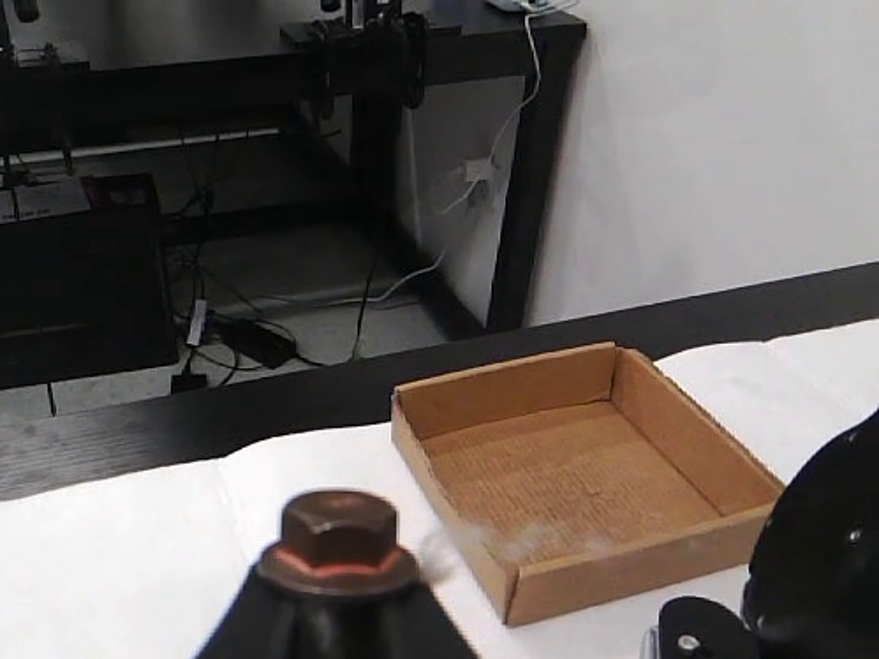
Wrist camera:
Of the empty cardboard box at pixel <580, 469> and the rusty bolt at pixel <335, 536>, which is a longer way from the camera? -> the empty cardboard box
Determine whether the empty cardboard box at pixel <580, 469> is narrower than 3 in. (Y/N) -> N
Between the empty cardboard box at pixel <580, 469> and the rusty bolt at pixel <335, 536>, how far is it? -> approximately 43.5 cm
